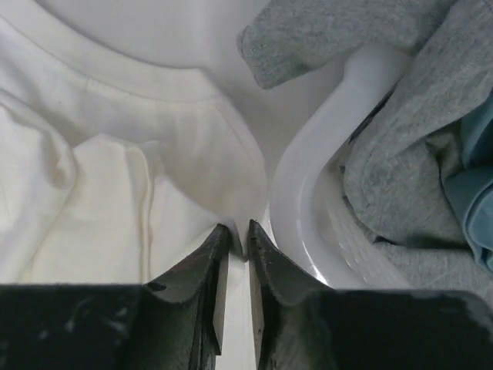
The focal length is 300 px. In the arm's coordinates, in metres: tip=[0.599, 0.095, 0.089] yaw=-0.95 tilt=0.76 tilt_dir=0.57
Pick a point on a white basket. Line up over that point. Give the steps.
White basket: at (308, 170)
Spot straight below the gripper: (235, 208)
Error right in the picture: about 0.021 m
Error up in the picture: about 0.031 m
Picture right, in the arm's axes = (cos(yaw), sin(yaw)) = (cos(-0.95), sin(-0.95)) = (0.582, -0.813)
Picture up, in the arm's axes = (-sin(yaw), cos(yaw)) = (0.813, 0.582)
Move = error right * picture right + error up * picture up = 0.021 * (0.582, -0.813) + 0.031 * (0.813, 0.582) = (0.037, 0.001) m
Goal = tip + move = (0.599, 0.095) + (0.037, 0.001) = (0.636, 0.096) m
Distance to move = sqrt(0.037^2 + 0.001^2) = 0.037 m
Lined up to begin with (within 0.02 m)? 0.037 >= 0.02, so no
